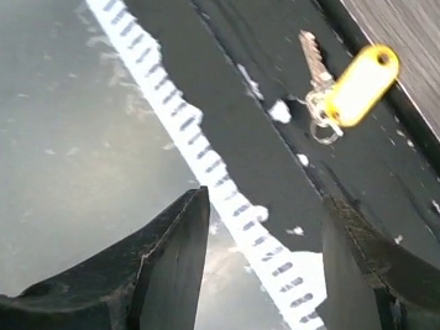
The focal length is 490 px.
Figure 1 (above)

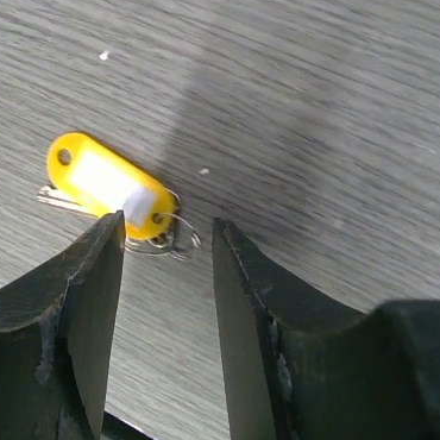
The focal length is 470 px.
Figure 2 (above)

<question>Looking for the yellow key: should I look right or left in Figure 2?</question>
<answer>left</answer>
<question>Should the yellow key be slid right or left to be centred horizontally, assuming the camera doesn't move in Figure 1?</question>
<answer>left</answer>
